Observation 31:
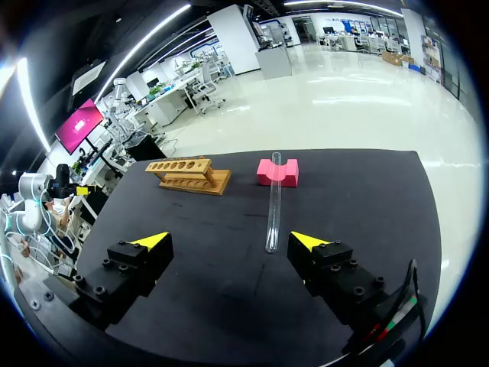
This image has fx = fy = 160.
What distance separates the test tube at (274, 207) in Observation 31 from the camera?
About 0.29 meters.
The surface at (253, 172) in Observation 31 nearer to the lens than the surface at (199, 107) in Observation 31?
Yes.
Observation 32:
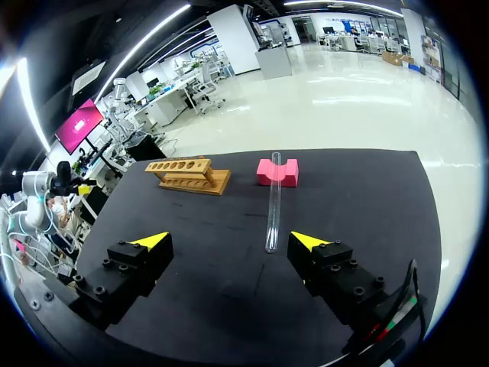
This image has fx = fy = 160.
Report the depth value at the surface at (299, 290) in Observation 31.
About 0.18 meters.
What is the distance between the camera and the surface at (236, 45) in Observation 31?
About 3.61 meters.
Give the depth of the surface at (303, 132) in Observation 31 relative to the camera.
About 1.64 meters.
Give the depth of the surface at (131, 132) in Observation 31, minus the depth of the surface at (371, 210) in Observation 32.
2.41 meters.
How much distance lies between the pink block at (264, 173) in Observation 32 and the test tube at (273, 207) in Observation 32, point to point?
About 0.07 meters.
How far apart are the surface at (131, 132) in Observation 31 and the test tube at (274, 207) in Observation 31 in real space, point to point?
About 3.27 meters.
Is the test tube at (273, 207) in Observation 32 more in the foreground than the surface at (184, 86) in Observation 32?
Yes.
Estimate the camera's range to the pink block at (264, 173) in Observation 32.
About 0.32 meters.
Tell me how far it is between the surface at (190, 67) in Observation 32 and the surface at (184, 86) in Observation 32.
About 1.48 meters.
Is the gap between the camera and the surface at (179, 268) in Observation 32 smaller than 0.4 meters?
Yes.
